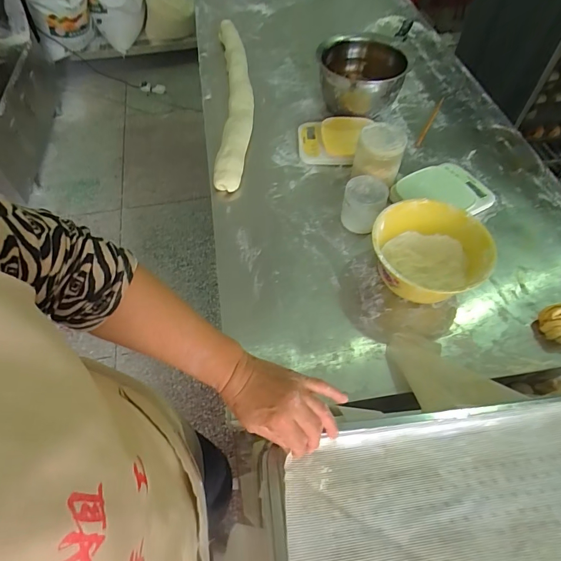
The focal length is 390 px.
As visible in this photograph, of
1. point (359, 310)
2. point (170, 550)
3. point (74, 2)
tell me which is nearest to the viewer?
point (170, 550)

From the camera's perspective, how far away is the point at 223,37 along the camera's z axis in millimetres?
1202

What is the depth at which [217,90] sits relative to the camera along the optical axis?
1053 mm

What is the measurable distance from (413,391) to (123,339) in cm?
44.5

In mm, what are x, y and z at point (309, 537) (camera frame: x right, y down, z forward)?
(32, 290, 436)

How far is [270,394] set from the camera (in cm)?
43.9

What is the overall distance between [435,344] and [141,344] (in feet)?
1.604

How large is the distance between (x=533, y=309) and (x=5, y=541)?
798 mm

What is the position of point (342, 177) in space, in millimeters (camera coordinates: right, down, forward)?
(142, -236, 887)

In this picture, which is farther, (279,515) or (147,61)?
(147,61)

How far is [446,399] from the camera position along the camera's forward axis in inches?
23.62

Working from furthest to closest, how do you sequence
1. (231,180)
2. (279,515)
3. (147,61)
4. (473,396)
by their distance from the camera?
1. (147,61)
2. (231,180)
3. (473,396)
4. (279,515)

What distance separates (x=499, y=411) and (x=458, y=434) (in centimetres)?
6.8

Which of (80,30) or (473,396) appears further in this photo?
(80,30)

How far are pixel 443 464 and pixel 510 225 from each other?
0.562m

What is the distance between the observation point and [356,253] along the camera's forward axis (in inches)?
30.23

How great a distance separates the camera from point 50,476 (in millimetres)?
163

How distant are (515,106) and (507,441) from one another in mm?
1496

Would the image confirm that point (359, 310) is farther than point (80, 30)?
No

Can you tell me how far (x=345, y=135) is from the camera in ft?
3.109

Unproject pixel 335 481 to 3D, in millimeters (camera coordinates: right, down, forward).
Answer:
(68, 248, 477)

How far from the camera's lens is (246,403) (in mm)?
437

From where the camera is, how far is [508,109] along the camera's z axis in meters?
1.552
